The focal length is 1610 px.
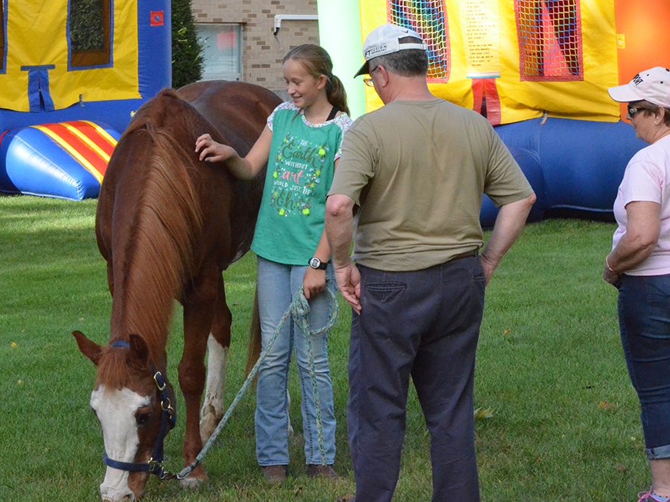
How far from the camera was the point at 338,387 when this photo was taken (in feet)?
33.4

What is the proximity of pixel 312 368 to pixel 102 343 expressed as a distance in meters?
4.50

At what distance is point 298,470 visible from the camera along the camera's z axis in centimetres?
794

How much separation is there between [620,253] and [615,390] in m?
3.56

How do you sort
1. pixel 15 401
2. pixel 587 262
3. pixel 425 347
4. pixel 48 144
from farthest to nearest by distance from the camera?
pixel 48 144, pixel 587 262, pixel 15 401, pixel 425 347

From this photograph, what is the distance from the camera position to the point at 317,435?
7.64 meters

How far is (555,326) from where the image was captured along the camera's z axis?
484 inches

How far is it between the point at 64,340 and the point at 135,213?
549 cm

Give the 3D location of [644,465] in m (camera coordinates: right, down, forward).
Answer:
(1.47, 1.02, 7.63)

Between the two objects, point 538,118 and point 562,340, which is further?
point 538,118

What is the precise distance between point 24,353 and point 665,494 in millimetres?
6279

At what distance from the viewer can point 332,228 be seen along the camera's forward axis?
5.51 meters

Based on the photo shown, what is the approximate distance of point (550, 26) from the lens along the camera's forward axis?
67.8 feet

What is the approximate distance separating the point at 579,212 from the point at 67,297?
29.0ft

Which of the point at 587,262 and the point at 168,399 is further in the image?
the point at 587,262

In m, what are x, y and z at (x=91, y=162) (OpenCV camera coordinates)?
(-3.63, -1.32, 24.02)

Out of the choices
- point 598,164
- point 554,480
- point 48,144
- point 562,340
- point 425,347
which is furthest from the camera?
point 48,144

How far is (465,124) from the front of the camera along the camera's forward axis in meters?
5.65

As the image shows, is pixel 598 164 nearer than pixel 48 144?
Yes

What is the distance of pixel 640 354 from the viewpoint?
253 inches

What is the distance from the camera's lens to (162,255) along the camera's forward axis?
22.4ft

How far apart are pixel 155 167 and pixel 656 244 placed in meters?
2.31

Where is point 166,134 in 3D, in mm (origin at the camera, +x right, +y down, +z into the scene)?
(-792, -550, 7551)
